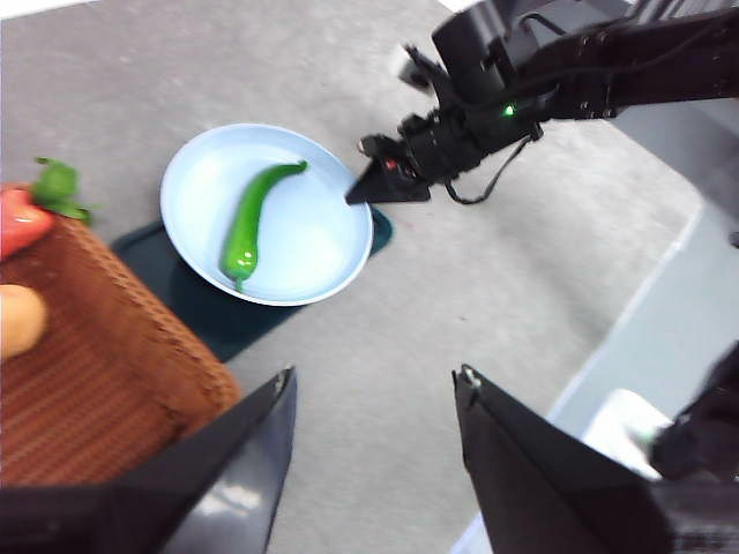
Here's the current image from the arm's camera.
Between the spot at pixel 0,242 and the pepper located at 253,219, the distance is 21 cm.
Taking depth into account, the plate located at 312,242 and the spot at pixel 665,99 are 35 cm apart.
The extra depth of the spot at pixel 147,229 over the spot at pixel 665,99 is 15 cm.
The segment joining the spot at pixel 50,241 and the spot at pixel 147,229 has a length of 9 cm.
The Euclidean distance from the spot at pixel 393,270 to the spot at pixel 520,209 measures 22 cm.
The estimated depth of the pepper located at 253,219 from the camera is 53 cm.
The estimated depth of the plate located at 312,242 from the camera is 56 cm.
